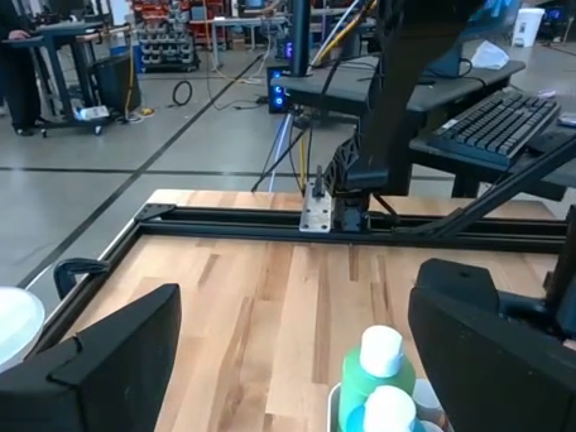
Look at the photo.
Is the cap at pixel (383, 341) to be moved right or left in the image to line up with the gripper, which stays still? left
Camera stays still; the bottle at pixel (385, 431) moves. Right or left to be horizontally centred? left
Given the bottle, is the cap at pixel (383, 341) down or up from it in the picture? up
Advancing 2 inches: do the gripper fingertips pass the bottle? no
